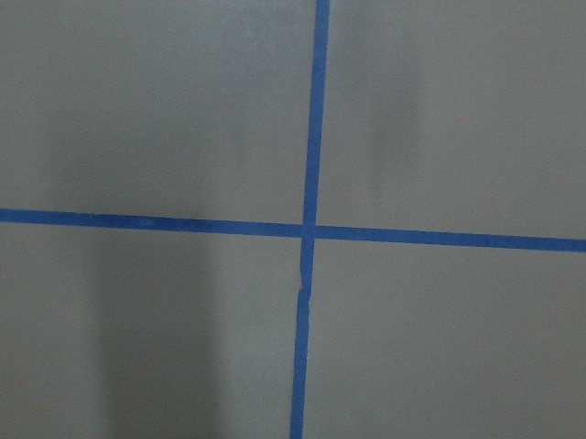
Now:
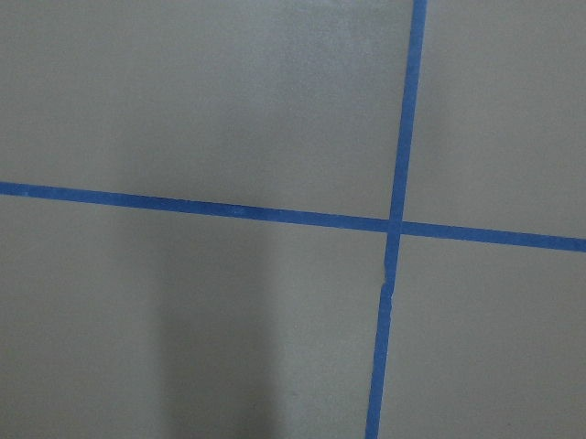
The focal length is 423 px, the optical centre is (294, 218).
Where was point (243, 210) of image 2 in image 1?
[151, 222]
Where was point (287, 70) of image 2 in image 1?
[189, 74]
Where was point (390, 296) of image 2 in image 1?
[307, 301]
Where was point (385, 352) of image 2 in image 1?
[306, 357]
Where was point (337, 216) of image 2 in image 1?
[250, 223]
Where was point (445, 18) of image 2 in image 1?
[349, 17]
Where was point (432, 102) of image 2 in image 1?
[340, 104]
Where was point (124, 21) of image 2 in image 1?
[9, 25]
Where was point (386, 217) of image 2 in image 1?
[301, 222]
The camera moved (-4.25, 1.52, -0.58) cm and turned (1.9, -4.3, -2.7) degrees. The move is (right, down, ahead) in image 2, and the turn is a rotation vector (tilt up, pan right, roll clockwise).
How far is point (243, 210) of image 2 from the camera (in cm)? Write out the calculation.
In image 1: (151, 222)
Lens distortion: small
With the camera's turn undone = (151, 222) rotated by (-1.9, 4.3, 2.7) degrees = (185, 230)
Disparity in x = 185 - 243 = -58 px
Pixels from centre = 185 - 294 = -109 px
Depth = (focal length * move right - pixels from centre * move ahead) / disparity = (423 * (-4.25) - (-109) * (-0.58)) / (-58) = (-1797.75 - 63.22) / (-58) = -1860.97 / (-58) = 32.1 cm
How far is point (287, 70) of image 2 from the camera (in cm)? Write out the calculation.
In image 1: (189, 74)
Lens distortion: small
With the camera's turn undone = (189, 74) rotated by (-1.9, 4.3, 2.7) degrees = (229, 88)
Disparity in x = 229 - 287 = -58 px
Pixels from centre = 229 - 294 = -65 px
Depth = (focal length * move right - pixels from centre * move ahead) / disparity = (423 * (-4.25) - (-65) * (-0.58)) / (-58) = (-1797.75 - 37.7) / (-58) = -1835.45 / (-58) = 31.6 cm
